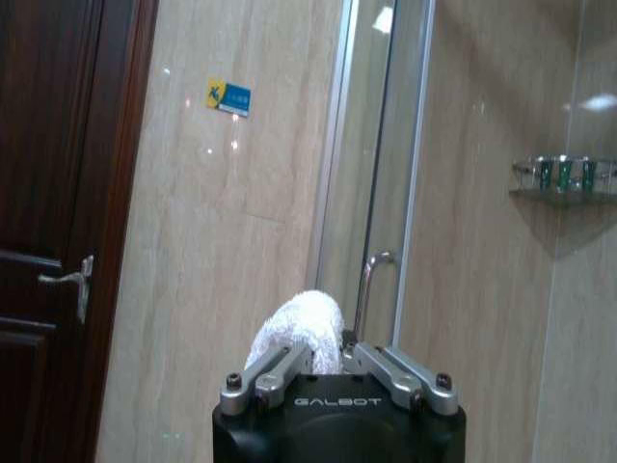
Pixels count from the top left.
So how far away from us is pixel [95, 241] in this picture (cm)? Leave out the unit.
88.4
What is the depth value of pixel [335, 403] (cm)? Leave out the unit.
12.4
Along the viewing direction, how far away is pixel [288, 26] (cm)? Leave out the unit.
90.1
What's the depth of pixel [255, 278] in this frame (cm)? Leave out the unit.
87.6
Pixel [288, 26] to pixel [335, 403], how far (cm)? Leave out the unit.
93.1
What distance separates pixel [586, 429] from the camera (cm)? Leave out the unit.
87.8
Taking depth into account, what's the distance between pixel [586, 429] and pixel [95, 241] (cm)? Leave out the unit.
144.7
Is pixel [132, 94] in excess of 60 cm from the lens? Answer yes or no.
yes
